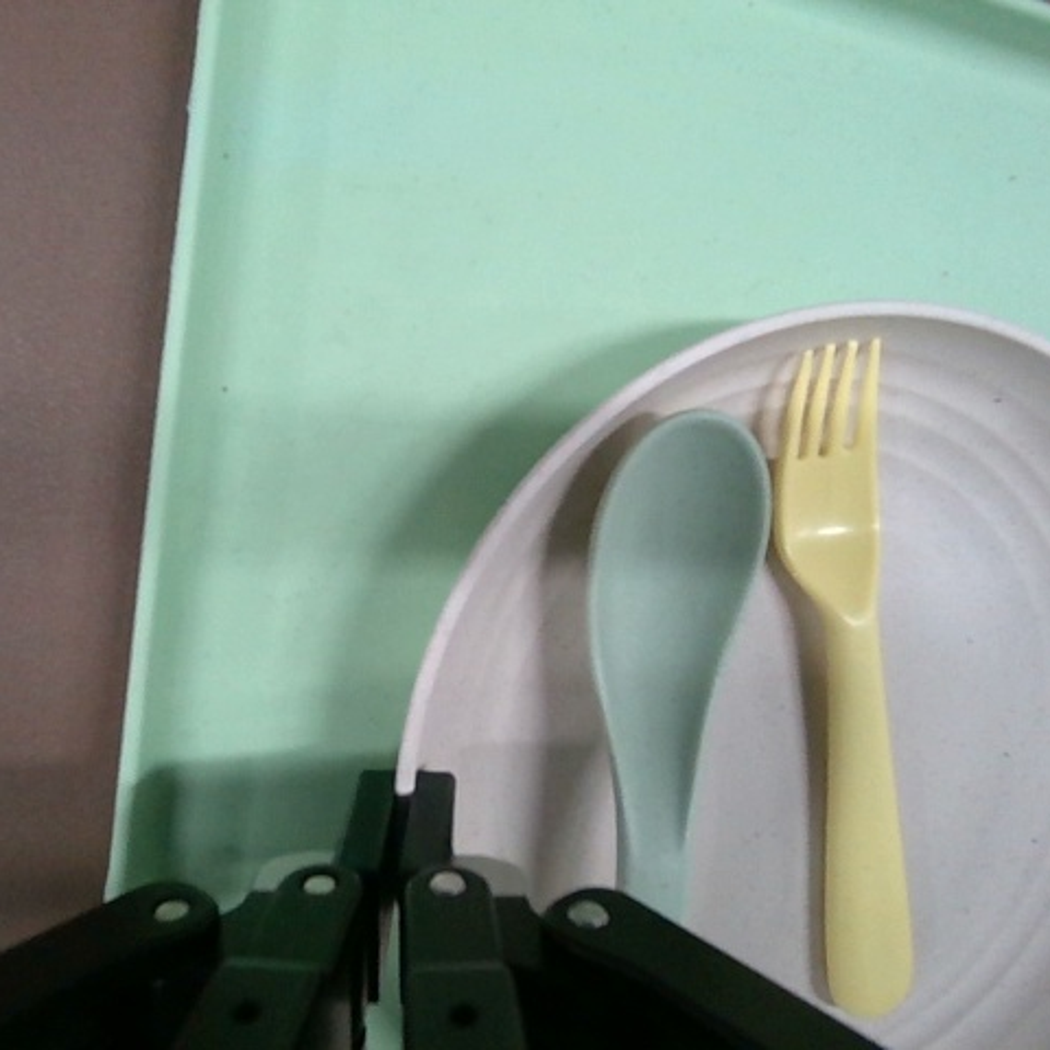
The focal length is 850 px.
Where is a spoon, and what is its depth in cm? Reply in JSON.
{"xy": [670, 591], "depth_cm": 16.6}
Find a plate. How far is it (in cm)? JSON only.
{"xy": [1020, 547], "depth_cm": 19.3}
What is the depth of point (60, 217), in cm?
14.6
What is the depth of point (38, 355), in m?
0.148
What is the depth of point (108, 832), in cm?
16.1
